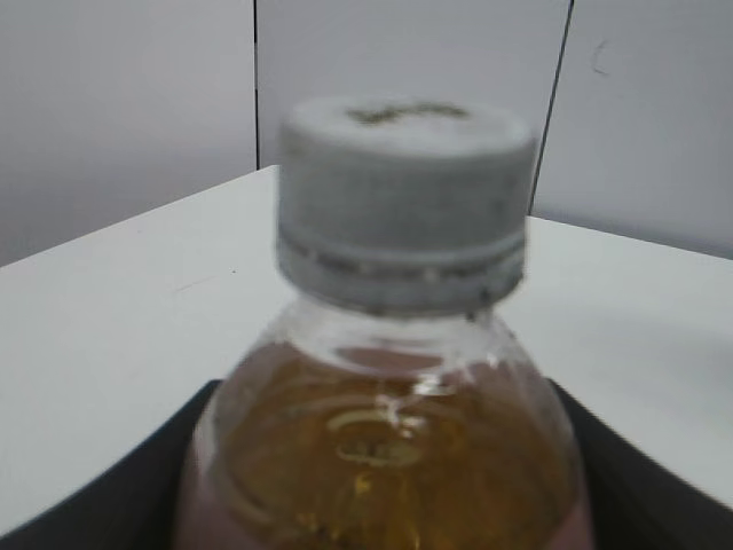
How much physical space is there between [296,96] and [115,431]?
0.517 meters

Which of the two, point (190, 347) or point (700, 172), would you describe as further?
point (700, 172)

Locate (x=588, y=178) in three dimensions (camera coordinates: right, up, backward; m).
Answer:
(0.235, 0.083, -0.602)

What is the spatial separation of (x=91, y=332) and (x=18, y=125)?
0.878 feet

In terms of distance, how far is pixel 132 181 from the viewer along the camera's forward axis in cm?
64.0

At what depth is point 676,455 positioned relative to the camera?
30.3 centimetres

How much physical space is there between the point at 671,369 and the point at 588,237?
0.217 m

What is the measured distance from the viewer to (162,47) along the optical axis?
0.618m

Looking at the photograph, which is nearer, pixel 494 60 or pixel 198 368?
pixel 198 368

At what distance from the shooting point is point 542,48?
0.576 metres

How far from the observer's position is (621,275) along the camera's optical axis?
0.494m

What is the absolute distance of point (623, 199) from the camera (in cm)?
59.3

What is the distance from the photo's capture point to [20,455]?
0.272 m

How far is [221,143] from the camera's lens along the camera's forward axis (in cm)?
72.1

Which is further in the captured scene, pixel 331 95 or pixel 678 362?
pixel 331 95

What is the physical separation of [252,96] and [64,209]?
0.272 m

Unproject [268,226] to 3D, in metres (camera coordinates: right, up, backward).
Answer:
(-0.096, 0.029, -0.552)

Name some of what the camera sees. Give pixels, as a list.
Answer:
- cap [406,201]
